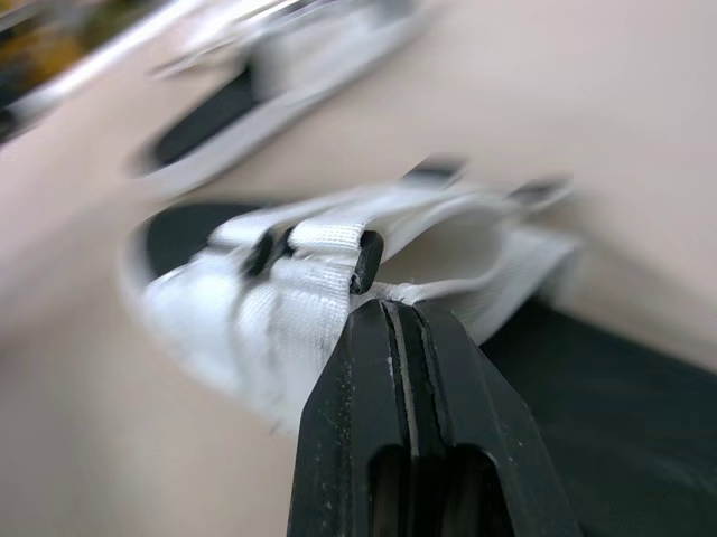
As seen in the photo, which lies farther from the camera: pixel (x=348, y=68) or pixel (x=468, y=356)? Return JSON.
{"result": "pixel (x=348, y=68)"}
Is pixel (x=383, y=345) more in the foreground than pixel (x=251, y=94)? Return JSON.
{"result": true}
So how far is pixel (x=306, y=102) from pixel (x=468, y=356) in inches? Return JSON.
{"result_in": 11.5}
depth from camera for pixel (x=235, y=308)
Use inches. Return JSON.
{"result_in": 4.5}
